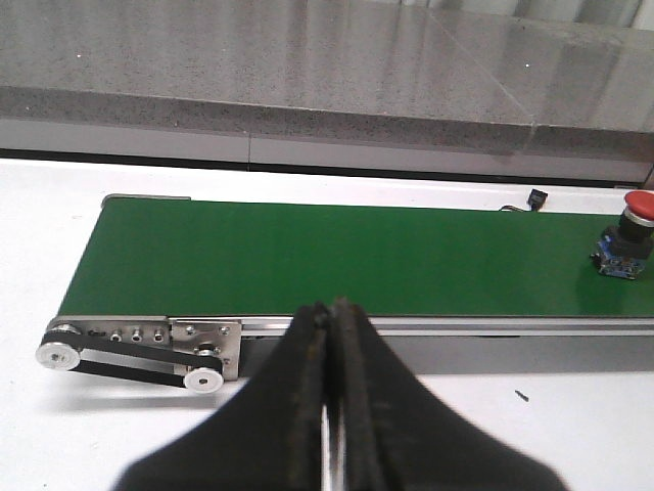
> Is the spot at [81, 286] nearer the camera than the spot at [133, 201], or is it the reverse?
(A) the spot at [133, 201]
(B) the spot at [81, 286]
(B) the spot at [81, 286]
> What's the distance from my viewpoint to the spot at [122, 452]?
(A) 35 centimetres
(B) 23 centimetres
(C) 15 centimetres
(A) 35 centimetres
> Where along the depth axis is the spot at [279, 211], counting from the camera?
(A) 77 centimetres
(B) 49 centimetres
(B) 49 centimetres
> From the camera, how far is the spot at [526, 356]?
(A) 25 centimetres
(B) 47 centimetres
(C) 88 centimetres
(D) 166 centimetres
(B) 47 centimetres
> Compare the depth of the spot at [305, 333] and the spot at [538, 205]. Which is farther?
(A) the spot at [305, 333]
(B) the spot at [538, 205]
(B) the spot at [538, 205]
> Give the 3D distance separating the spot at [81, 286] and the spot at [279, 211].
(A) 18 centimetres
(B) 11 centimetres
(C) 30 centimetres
(A) 18 centimetres
